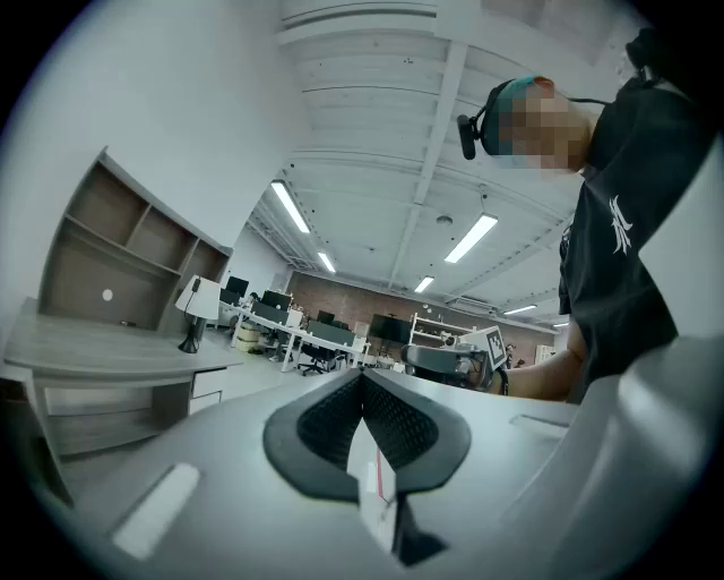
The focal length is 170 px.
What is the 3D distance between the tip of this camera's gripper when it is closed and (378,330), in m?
4.950

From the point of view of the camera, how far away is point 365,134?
1.397 meters

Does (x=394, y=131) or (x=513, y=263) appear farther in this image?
(x=513, y=263)

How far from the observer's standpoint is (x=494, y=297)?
4155 millimetres

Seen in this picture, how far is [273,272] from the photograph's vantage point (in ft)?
15.993

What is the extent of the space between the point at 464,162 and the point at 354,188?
1.418 meters

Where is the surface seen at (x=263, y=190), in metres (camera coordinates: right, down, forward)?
(-0.772, -0.754, 1.144)

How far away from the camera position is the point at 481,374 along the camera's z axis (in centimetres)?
22.7

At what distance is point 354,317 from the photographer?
4848 mm

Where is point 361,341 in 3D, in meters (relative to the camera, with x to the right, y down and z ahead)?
(0.013, 0.895, 2.674)

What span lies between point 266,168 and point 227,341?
324.8 cm

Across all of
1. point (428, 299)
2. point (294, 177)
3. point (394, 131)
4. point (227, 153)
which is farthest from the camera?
point (428, 299)

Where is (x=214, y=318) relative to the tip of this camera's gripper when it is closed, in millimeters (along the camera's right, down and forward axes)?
(-682, 98, 530)

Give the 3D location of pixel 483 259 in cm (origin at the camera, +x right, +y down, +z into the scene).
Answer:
(236.3, -50.1, 285.6)

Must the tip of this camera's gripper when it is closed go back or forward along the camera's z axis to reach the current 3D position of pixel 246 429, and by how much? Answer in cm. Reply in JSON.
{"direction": "back", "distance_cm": 6.7}

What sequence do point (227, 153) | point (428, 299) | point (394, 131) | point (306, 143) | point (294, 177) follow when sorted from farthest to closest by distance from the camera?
point (428, 299) > point (294, 177) > point (306, 143) > point (394, 131) > point (227, 153)

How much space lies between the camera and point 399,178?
72.27 inches

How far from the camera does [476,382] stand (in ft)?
0.750

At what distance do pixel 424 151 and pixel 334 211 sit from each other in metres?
1.781

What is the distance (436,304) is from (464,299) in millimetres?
843

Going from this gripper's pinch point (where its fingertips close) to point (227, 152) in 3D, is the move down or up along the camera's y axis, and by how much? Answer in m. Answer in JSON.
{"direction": "up", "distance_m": 0.869}

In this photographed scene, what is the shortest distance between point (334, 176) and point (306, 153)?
1.549 ft

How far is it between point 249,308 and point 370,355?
11.486 ft

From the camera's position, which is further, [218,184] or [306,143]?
[306,143]

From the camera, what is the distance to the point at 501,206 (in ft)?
5.468

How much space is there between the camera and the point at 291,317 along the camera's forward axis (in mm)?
2837

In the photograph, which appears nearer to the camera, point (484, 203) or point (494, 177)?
point (494, 177)
